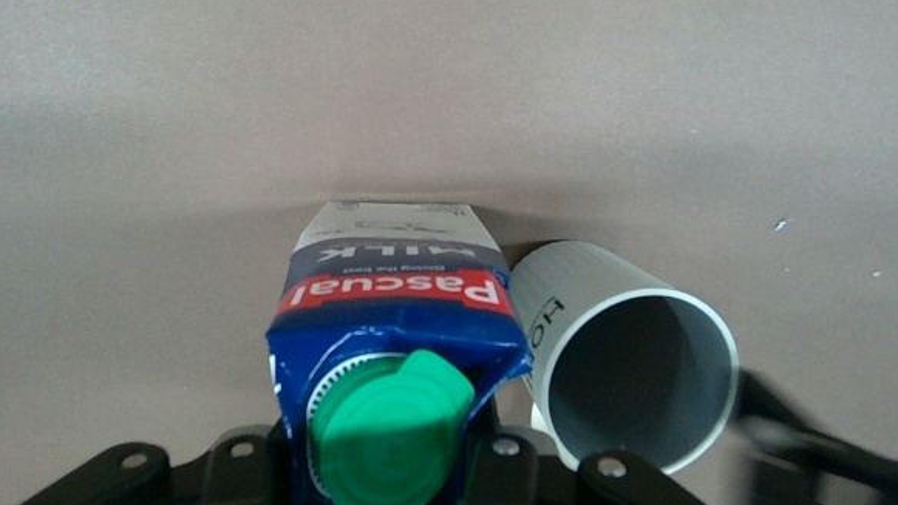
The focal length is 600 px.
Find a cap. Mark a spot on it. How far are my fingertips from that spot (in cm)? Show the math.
Where the fingertips would meet: at (398, 424), depth ≈ 16.4 cm
Cap: at (388, 422), depth ≈ 11.5 cm
Ahead = object depth − fingertip depth = 11.5 − 16.4 = -4.9 cm
Right of the fingertips ≈ 0.1 cm
Down from the fingertips ≈ -1.9 cm
Straight-line distance = √(ahead² + right² + down²) = √((-4.9)² + 0.1² + (-1.9)²) = 5.3 cm
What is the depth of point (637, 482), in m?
0.104
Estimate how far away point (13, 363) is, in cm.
30.1
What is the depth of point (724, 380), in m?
0.239
